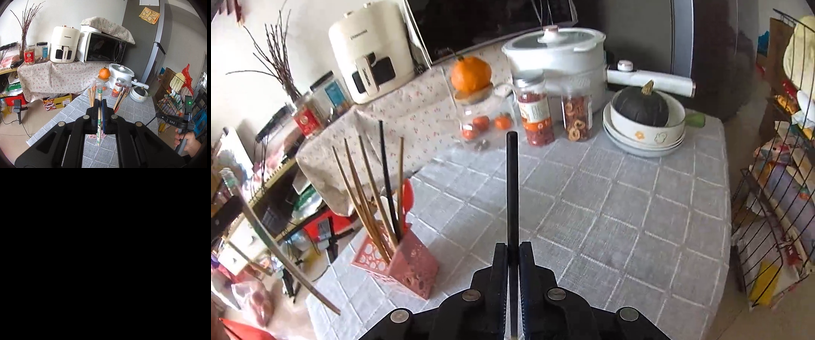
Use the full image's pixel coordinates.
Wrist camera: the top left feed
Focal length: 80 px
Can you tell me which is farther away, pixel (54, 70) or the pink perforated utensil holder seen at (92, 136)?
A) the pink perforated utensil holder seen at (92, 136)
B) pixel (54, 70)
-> B) pixel (54, 70)
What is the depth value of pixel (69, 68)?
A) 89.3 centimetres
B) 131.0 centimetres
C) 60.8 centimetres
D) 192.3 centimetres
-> C) 60.8 centimetres
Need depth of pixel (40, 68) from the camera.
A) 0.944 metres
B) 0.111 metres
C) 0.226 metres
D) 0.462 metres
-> D) 0.462 metres
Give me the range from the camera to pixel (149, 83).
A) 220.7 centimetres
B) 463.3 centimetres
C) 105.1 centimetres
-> C) 105.1 centimetres
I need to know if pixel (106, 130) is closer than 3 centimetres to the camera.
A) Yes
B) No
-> B) No
